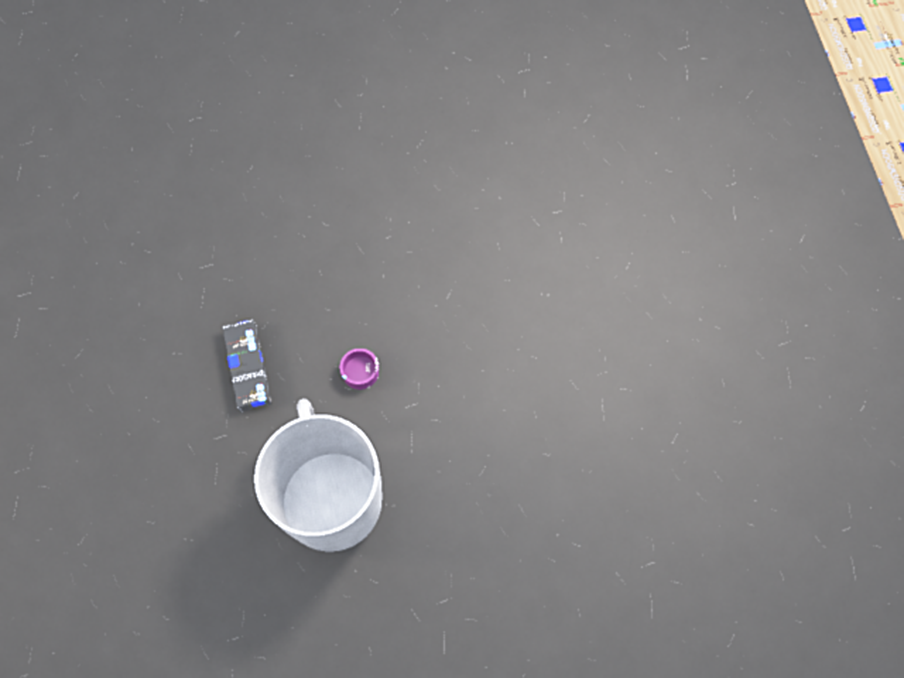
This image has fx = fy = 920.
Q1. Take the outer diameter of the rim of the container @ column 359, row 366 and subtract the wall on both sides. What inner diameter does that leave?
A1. around 3.0cm

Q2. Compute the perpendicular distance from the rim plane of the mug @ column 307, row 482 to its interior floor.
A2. around 9.2cm

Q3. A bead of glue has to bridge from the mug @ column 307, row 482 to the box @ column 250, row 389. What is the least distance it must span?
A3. around 4.8cm

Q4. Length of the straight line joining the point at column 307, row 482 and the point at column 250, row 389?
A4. around 10.1cm

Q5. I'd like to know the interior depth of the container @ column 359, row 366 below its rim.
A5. around 1.3cm

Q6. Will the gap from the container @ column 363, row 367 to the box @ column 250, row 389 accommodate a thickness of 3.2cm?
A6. yes

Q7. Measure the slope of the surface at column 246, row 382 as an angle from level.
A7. around 0 deg

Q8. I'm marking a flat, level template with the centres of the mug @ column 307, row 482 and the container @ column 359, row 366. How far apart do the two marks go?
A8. around 12.3cm

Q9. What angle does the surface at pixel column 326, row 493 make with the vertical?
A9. around 90 deg

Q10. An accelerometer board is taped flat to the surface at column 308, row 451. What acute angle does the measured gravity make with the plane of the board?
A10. around 4 deg

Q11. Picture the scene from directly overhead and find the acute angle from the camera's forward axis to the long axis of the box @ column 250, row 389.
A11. around 14 deg

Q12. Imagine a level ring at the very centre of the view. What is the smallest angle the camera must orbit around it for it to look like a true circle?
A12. around 23 deg

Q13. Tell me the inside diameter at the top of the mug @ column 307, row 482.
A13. around 9.2cm

